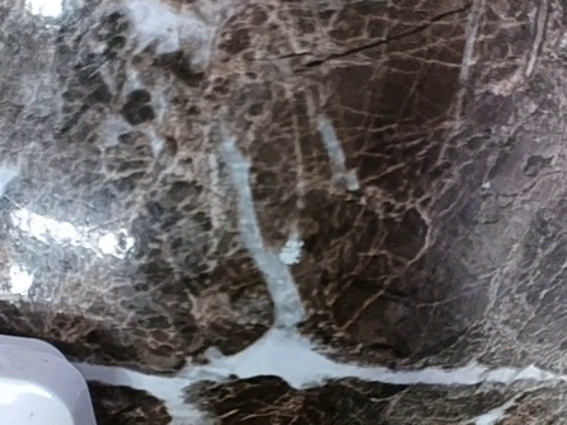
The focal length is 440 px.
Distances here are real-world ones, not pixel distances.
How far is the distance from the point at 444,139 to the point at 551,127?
0.03 metres

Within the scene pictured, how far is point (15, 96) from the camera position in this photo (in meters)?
0.07

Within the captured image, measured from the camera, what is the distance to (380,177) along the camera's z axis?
75 mm

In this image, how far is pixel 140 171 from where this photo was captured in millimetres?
71

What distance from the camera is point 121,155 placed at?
0.07 metres

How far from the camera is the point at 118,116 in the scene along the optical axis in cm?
6.8

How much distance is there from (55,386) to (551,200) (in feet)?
0.34

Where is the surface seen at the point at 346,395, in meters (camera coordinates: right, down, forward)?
(0.014, 0.039, 0.087)

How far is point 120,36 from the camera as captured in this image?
2.55 inches

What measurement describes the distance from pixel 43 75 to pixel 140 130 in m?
0.02

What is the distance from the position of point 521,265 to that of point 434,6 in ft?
0.18

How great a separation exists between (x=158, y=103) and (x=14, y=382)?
0.183ft

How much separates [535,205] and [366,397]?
54 millimetres

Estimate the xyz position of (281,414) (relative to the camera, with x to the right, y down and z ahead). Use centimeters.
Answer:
(0.0, 4.4, 8.7)

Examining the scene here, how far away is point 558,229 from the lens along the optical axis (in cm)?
8.0

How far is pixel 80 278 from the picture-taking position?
7.6 cm

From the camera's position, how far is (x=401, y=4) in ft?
0.22

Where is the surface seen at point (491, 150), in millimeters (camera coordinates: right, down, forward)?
(39, -12, 75)
